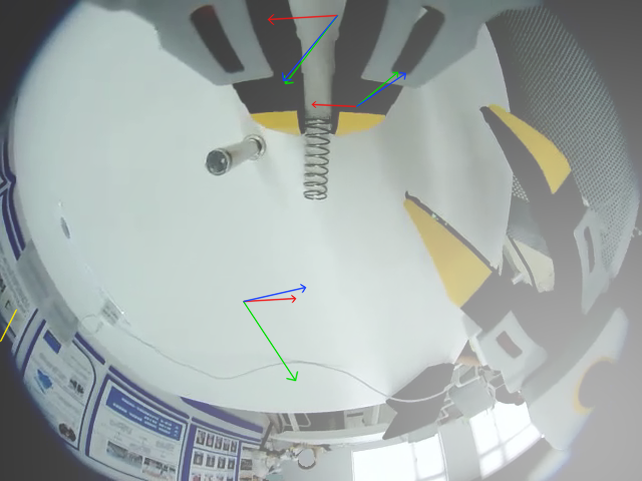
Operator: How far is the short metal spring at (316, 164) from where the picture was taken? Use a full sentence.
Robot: The depth of the short metal spring at (316, 164) is 12.9 cm.
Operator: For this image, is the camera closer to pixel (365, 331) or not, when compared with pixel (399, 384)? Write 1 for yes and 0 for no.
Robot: 1
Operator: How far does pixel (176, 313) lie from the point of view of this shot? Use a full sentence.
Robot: The camera sees pixel (176, 313) at a depth of 21.7 cm.
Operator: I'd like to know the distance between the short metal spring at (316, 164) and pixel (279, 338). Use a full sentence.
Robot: The straight-line distance between the short metal spring at (316, 164) and pixel (279, 338) is 20.1 cm.
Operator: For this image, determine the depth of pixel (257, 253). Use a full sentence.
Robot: The camera is separated from pixel (257, 253) by 16.8 cm.
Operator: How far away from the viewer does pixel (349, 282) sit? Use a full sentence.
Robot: Pixel (349, 282) has a depth from the camera of 18.4 cm.
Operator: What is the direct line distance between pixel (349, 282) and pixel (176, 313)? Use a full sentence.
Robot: The distance from pixel (349, 282) to pixel (176, 313) is 22.3 cm.
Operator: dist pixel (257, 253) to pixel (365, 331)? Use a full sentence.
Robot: The vector from pixel (257, 253) to pixel (365, 331) has a length of 15.3 cm.
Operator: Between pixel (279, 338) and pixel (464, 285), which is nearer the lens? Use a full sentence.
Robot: Of pixel (464, 285) and pixel (279, 338), nearest the camera position is pixel (464, 285).
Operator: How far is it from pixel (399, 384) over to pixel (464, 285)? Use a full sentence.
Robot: Pixel (399, 384) and pixel (464, 285) sit about 42.8 cm from each other.
